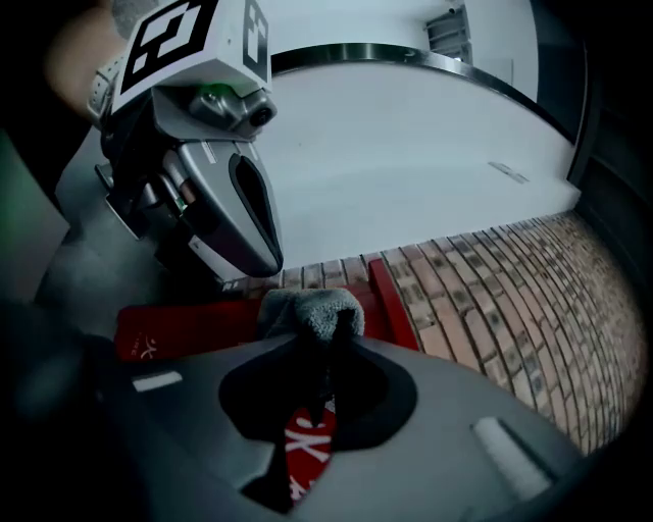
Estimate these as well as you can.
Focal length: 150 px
(1) Who's closer to the camera, the spot at pixel (x=318, y=154) or the box near (x=194, y=325)?
[A] the spot at pixel (x=318, y=154) [B] the box near (x=194, y=325)
Solution: B
(2) Who's closer to the camera, the spot at pixel (x=392, y=184) or the spot at pixel (x=446, y=282)?
[A] the spot at pixel (x=392, y=184) [B] the spot at pixel (x=446, y=282)
Solution: B
(3) Who's closer to the camera, the spot at pixel (x=365, y=328) or the spot at pixel (x=416, y=128)?
[A] the spot at pixel (x=416, y=128) [B] the spot at pixel (x=365, y=328)
Solution: B
(4) Measure the box near (x=194, y=325) to the spot at pixel (x=446, y=282), straight line.
[A] 2086 mm [B] 513 mm [C] 1034 mm
Solution: B
(5) Say the depth of the spot at pixel (x=402, y=279).
[A] 698 mm [B] 367 mm
Solution: B
